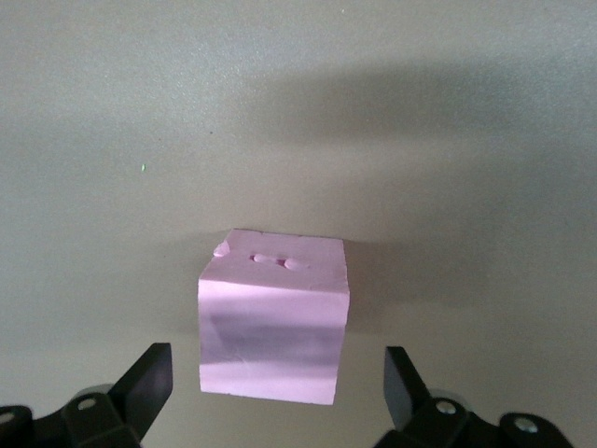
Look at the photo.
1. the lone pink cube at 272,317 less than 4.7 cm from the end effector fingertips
Yes.
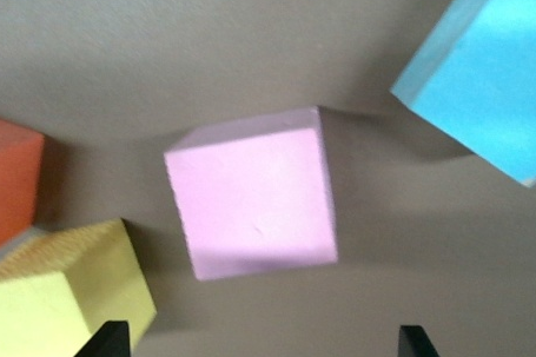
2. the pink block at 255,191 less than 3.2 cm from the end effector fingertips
No.
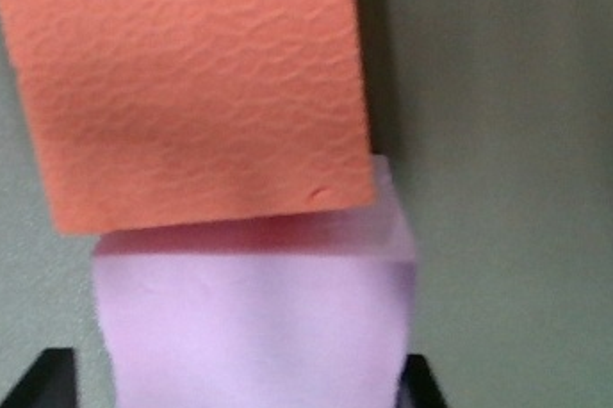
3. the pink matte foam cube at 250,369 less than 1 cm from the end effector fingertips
No.
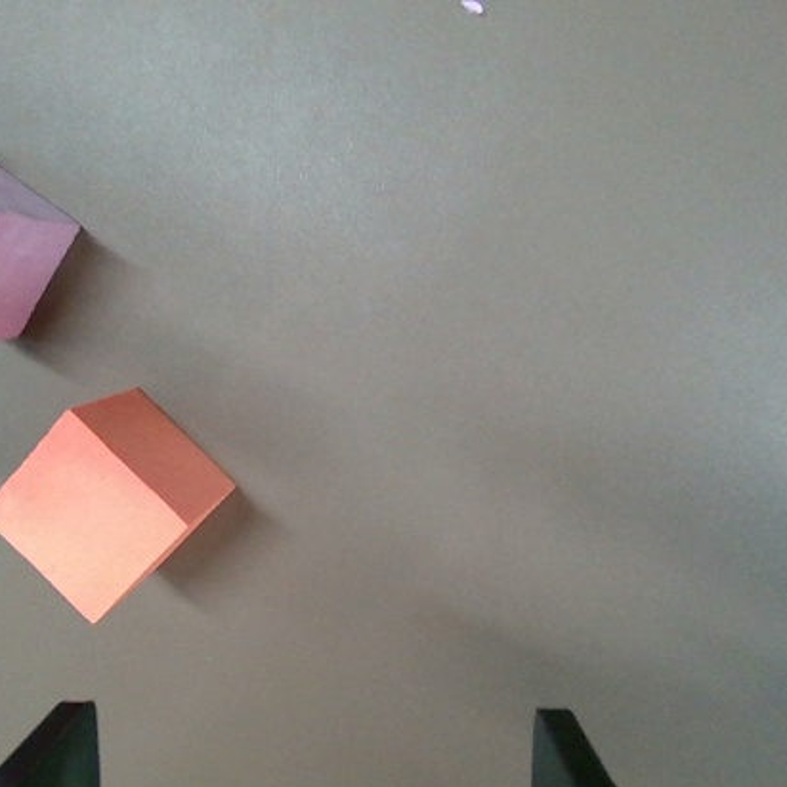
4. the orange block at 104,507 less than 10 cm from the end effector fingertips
No.
